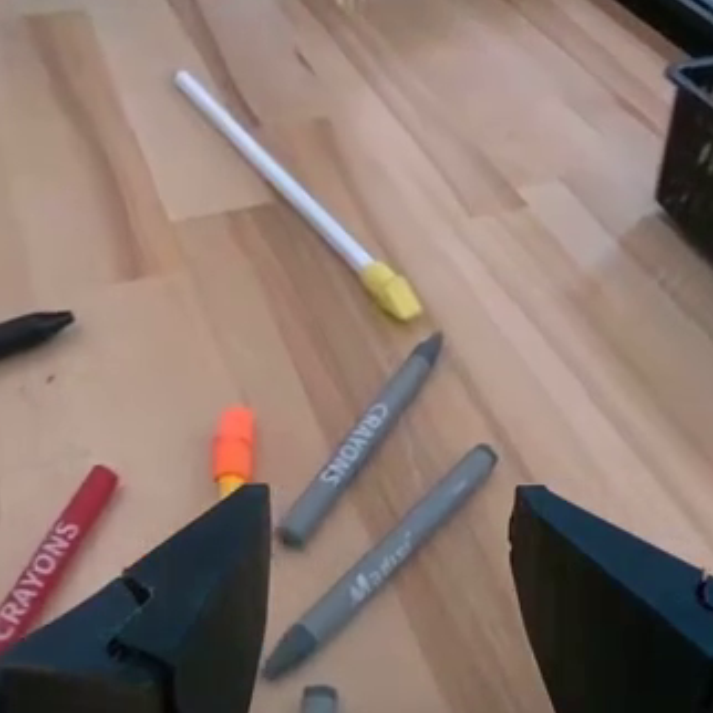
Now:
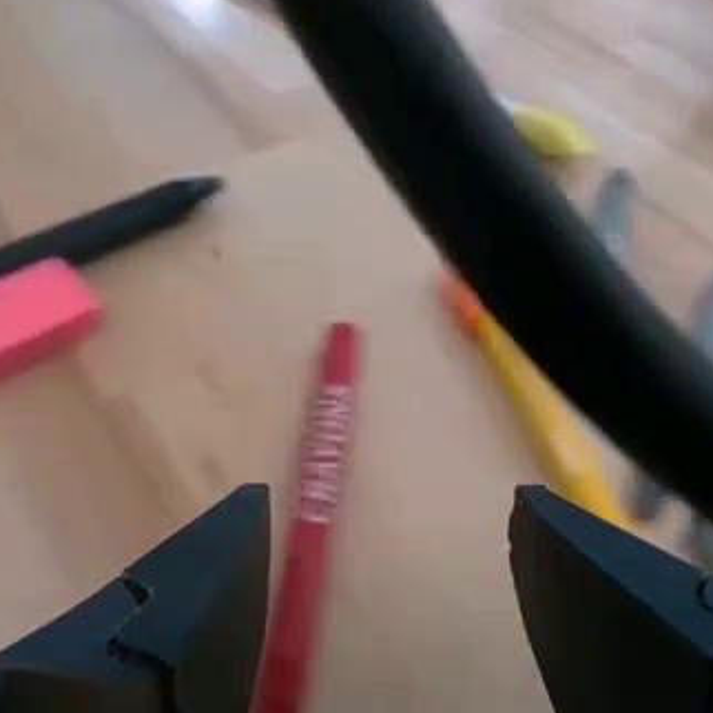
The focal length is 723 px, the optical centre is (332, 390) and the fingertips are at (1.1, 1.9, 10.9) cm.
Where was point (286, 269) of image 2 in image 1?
[97, 402]
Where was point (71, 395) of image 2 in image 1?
out of view
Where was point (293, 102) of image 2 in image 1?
[182, 233]
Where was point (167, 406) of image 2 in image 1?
out of view
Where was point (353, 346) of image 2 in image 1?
[97, 490]
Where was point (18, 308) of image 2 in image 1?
out of view
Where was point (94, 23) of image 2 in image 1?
[53, 135]
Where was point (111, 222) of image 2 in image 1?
out of view
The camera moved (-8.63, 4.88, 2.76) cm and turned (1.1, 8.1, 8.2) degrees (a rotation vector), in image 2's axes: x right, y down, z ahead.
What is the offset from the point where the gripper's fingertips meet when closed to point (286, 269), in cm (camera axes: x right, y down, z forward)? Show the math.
Same point in image 1: (97, 402)
Lens distortion: small
Corrected for the turn = (97, 402) rotated by (-1.1, -8.1, -8.2) degrees = (-17, 460)
Parallax in x = -17 - 286 = -303 px
Pixels from centre = -17 - 332 = -349 px
Depth = (focal length × move right - pixels from centre × move ahead) / parallax = (723 × (-8.63) - (-349) × 2.76) / (-303) = (-6239.49 - (-963.24)) / (-303) = -5276.25 / (-303) = 17.4 cm
Right of the camera = (x - centre x) × depth / focal length = (286 - 332) × 17.4 / 723 = -1.1 cm
Down from the camera = (y - centre y) × depth / focal length = (269 - 390) × 17.4 / 723 = -2.9 cm
From the fingertips = (right, down, depth) - fingertips = (-1.1, -2.9, 17.4) - (1.1, 1.9, 10.9) = (-2.2, -4.8, 6.5) cm
Is that point where the fingertips would close? no
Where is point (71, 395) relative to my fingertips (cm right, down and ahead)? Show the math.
Same point in image 1: out of view, so can't triangulate
Depth by eye ≈ 14.4 cm
Right of the camera = (x - centre x) × depth / focal length = (71 - 332) × 14.4 / 723 = -5.2 cm
Down from the camera = (y - centre y) × depth / focal length = (395 - 390) × 14.4 / 723 = 0.1 cm
From the fingertips = (right, down, depth) - fingertips = (-5.2, 0.1, 14.4) - (1.1, 1.9, 10.9) = (-6.3, -1.8, 3.5) cm
Is that point where the fingertips would close? no
